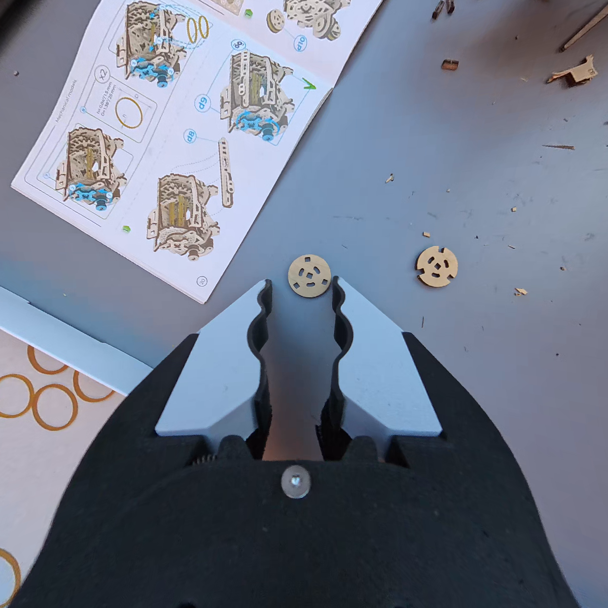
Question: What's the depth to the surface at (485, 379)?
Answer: about 0.153 meters

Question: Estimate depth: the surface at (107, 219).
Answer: about 0.157 meters

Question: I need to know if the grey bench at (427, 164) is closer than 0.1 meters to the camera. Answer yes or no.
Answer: no

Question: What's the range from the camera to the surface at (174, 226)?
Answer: about 0.157 meters

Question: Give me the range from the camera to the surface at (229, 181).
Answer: about 0.155 meters

